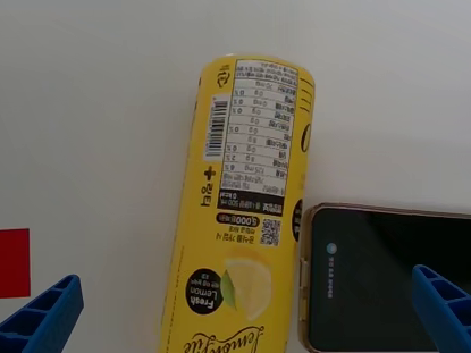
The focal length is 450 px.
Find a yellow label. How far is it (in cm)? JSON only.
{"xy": [243, 244], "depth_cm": 20.1}
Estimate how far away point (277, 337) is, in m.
0.204
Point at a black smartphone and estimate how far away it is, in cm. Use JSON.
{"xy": [376, 280], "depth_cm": 24.2}
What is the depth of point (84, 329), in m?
0.238
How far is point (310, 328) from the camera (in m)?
0.229
